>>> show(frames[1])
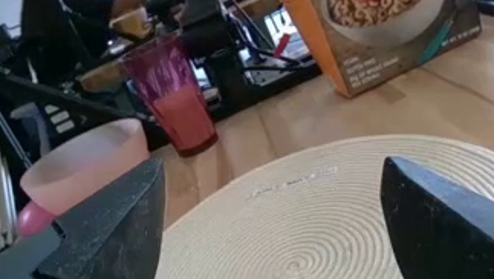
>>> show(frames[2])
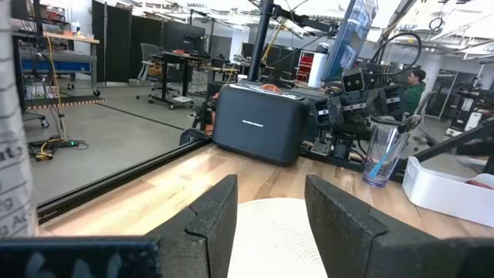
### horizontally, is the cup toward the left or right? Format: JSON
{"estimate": "right"}

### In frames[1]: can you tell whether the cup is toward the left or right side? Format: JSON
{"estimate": "left"}

